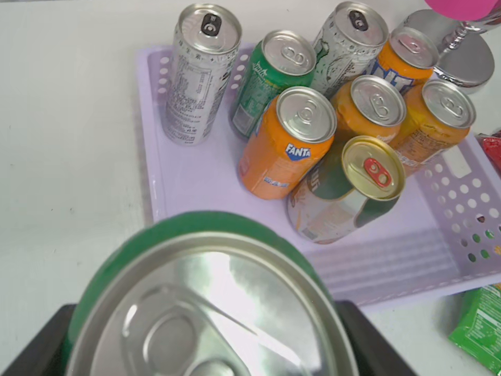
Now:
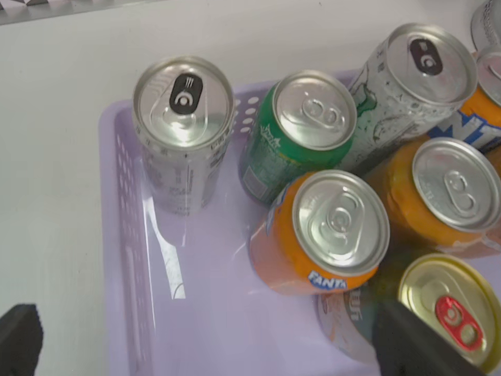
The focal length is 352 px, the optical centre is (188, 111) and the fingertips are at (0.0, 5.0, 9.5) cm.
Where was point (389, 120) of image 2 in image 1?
[336, 61]
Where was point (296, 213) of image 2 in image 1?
[278, 110]
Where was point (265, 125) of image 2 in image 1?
[256, 62]
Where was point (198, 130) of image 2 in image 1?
[219, 45]
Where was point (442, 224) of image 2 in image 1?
[369, 122]
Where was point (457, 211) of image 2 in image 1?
[378, 116]
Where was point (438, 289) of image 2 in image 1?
[365, 155]
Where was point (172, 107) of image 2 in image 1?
[203, 31]
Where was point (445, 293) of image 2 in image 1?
[369, 157]
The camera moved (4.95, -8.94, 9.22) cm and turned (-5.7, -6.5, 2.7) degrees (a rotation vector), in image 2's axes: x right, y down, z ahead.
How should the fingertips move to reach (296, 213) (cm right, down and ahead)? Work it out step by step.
In image 1: (278, 110)
Lens distortion: small
Corrected for the turn = (278, 110) rotated by (5.7, 6.5, -2.7) degrees = (322, 69)
Shift in y = 69 - 213 = -144 px
Pixels from centre = 69 - 111 = -42 px
Depth = (focal length × move down - pixels from centre × move ahead) / shift = (352 × (-8.94) - (-42) × 9.22) / (-144) = (-3146.88 - (-387.24)) / (-144) = -2759.64 / (-144) = 19.2 cm
Right of the camera ≈ 5.8 cm
Down from the camera ≈ 5.2 cm
Offset = (right, down, depth) - fingertips = (5.8, 5.2, 19.2) - (0.0, 5.0, 9.5) = (5.8, 0.2, 9.7) cm
Would the fingertips close on that exact spot? no
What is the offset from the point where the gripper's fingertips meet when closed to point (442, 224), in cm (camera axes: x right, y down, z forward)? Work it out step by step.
In image 1: (369, 122)
Lens distortion: small
Corrected for the turn = (369, 122) rotated by (5.7, 6.5, -2.7) degrees = (423, 76)
Shift in y = 76 - 224 = -148 px
Pixels from centre = 76 - 111 = -35 px
Depth = (focal length × move down - pixels from centre × move ahead) / shift = (352 × (-8.94) - (-35) × 9.22) / (-148) = (-3146.88 - (-322.7)) / (-148) = -2824.18 / (-148) = 19.1 cm
Right of the camera ≈ 13.7 cm
Down from the camera ≈ 5.7 cm
Offset = (right, down, depth) - fingertips = (13.7, 5.7, 19.1) - (0.0, 5.0, 9.5) = (13.7, 0.7, 9.6) cm
Would the fingertips close on that exact spot? no
